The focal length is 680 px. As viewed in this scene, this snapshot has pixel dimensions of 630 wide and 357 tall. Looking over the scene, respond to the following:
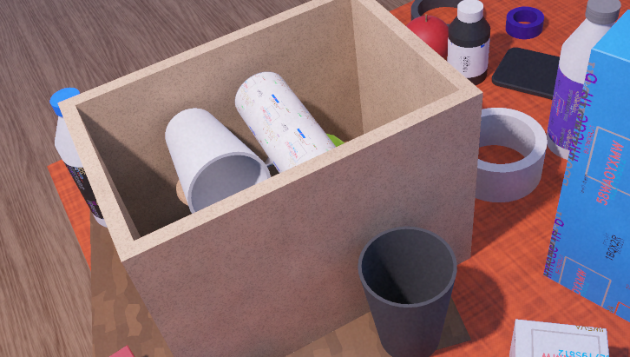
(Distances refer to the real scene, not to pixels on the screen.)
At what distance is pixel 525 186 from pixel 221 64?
34.4 cm

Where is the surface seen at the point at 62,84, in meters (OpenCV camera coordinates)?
(-0.806, -0.299, 2.177)

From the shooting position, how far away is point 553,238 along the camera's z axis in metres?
0.63

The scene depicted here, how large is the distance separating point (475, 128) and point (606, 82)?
4.38 inches

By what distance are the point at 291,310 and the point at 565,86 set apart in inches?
14.42

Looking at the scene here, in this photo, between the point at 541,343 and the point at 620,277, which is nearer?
the point at 541,343

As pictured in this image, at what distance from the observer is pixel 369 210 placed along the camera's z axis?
0.56m

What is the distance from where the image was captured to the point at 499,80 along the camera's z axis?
863 millimetres

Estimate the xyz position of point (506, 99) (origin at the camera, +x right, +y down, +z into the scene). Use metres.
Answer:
(0.237, -0.098, 0.850)

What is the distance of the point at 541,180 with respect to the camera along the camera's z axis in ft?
2.48

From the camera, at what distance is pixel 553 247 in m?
0.64

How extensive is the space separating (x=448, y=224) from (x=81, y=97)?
34.9 centimetres

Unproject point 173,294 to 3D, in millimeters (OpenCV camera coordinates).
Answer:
(-106, 87, 514)

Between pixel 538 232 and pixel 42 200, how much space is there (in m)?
1.48

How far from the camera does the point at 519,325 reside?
1.876 ft

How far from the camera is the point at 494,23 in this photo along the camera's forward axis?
3.135 feet

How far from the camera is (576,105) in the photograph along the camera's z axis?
71.4 cm

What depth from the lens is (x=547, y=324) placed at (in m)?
0.57

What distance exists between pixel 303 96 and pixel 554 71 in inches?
13.83
